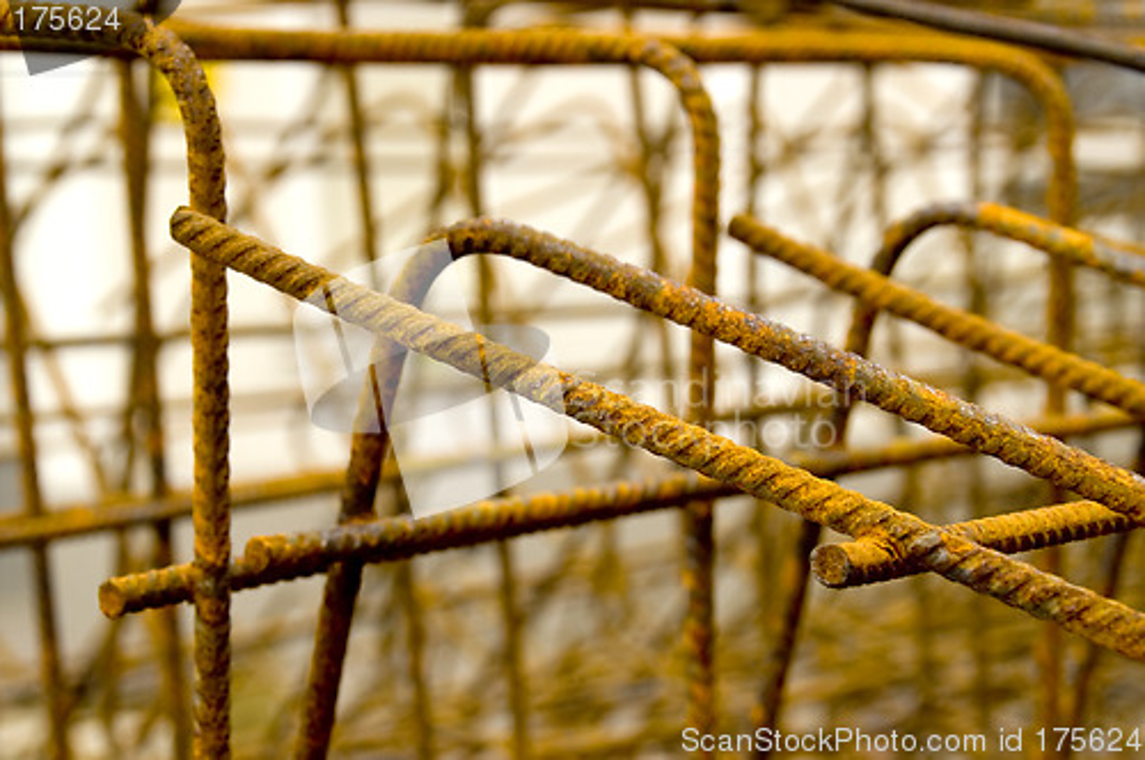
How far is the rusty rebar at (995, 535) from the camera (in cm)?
52.6
